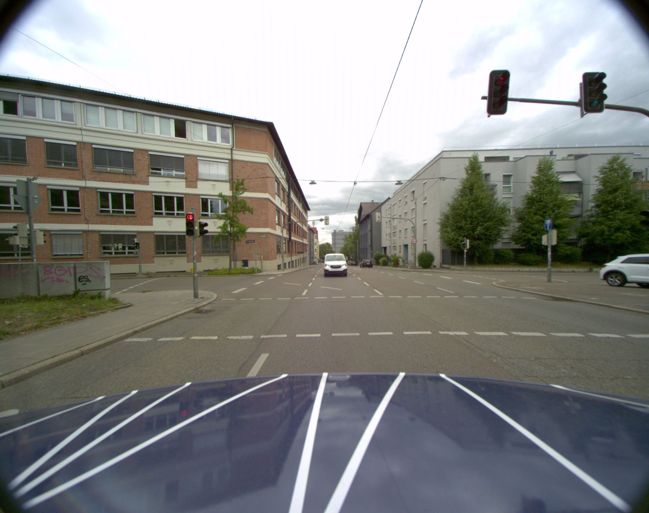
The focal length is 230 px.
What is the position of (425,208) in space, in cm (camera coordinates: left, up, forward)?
(-1360, 691, 3104)

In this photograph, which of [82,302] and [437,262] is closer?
[82,302]

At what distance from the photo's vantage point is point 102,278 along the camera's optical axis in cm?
786

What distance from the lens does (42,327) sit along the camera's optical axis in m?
5.20

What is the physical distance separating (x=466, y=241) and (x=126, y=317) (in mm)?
25075

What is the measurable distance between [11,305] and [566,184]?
144 feet

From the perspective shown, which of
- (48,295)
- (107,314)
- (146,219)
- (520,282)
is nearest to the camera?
(107,314)

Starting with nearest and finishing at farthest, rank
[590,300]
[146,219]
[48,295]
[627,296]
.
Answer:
[48,295] → [590,300] → [627,296] → [146,219]

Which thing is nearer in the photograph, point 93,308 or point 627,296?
point 93,308

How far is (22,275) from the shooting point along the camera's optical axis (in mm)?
7157

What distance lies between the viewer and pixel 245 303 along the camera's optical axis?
28.4 feet

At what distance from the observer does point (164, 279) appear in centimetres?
1693

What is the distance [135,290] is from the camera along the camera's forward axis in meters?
12.2

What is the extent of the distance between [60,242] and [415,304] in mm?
27475

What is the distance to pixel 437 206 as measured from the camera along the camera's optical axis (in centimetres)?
2718

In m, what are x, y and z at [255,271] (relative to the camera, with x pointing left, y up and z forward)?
(6.35, -1.13, 20.43)

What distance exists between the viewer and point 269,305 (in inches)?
318

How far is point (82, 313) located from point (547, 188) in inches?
1339

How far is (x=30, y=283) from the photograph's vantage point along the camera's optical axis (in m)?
7.23

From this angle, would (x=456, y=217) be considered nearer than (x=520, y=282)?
No

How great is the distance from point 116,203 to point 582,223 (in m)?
49.6

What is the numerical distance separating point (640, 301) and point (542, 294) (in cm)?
236

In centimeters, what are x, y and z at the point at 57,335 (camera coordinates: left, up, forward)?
(597, -169, 508)
